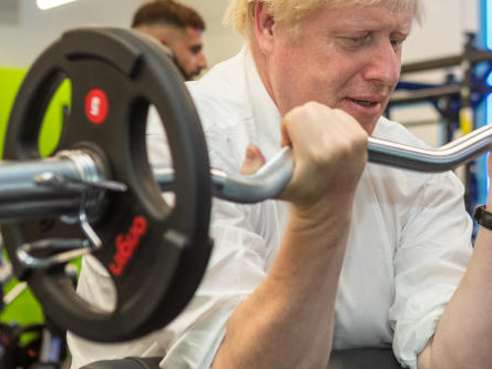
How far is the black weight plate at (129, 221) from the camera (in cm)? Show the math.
Edge pixels: (105, 27), (105, 343)
Real span: about 28.3 cm
Span in pixels = 343 - 27 = 316 px
Focal length: about 1070 px
Depth = focal length * real span / span in pixels = 1070 * 28.3 / 316 = 95.8 cm
